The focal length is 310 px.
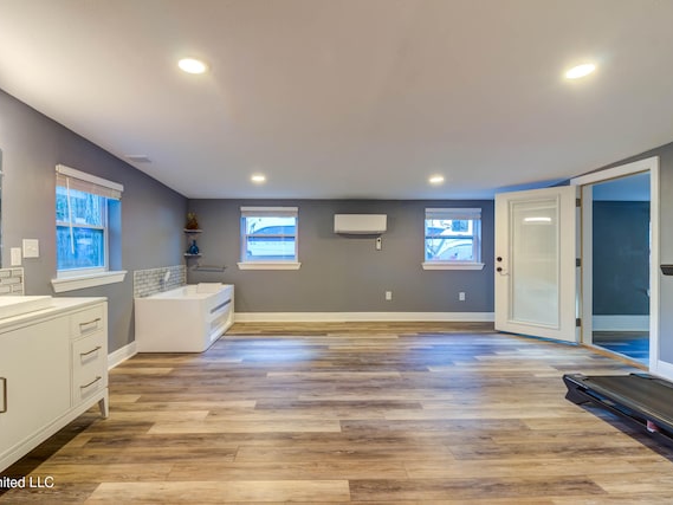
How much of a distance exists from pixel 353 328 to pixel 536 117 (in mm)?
3422

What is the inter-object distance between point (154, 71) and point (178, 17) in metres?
0.50

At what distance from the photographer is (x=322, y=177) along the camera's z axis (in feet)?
12.7

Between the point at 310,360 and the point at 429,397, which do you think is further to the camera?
the point at 310,360

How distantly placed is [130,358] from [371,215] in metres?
3.70

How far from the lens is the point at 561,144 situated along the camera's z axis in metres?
2.84

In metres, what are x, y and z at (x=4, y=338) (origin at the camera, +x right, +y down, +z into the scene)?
(-1.53, 0.40, 1.39)

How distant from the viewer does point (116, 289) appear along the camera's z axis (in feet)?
10.3

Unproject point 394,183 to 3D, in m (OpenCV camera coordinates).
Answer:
(0.77, -0.92, 4.16)

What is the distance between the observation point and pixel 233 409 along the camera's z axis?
226 centimetres

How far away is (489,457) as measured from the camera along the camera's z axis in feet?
5.87

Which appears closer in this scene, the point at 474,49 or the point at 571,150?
the point at 474,49

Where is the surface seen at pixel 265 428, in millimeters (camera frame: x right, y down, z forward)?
(-470, 1161, 2027)

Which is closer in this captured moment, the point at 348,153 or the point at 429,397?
the point at 429,397

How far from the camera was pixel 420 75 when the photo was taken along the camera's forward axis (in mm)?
1761

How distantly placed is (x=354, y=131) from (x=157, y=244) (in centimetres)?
305

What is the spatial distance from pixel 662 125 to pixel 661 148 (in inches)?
22.9

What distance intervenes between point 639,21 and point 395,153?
1792 mm

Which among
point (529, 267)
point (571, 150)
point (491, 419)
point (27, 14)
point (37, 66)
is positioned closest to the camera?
point (27, 14)

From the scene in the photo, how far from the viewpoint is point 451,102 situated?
6.76ft

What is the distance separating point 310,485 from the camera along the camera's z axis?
5.07 ft

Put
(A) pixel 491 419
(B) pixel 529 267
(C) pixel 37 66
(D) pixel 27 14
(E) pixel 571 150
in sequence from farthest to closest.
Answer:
(B) pixel 529 267
(E) pixel 571 150
(A) pixel 491 419
(C) pixel 37 66
(D) pixel 27 14

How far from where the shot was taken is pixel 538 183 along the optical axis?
4.26m
